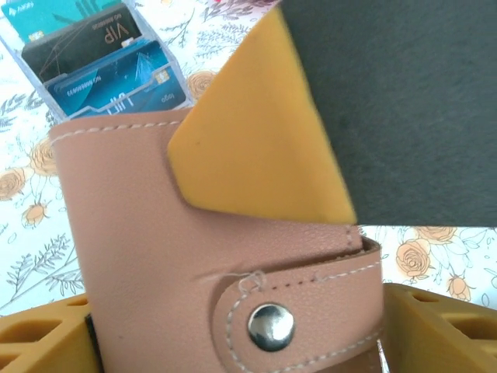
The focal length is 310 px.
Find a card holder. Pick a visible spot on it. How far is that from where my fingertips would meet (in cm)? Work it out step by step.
Where the fingertips would meet: pixel (251, 300), depth ≈ 9.3 cm
Card holder: pixel (92, 57), depth ≈ 24.5 cm
Ahead = object depth − fingertip depth = 24.5 − 9.3 = 15.2 cm
Right of the fingertips ≈ -12.6 cm
Down from the fingertips ≈ -13.9 cm
Straight-line distance = √(ahead² + right² + down²) = √(15.2² + (-12.6)² + (-13.9)²) = 24.1 cm
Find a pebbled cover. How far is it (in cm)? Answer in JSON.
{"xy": [161, 259], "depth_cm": 6.1}
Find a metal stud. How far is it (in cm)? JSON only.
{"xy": [272, 322], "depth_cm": 6.0}
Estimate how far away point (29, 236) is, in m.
0.232
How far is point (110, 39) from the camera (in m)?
0.250
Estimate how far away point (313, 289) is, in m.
0.062
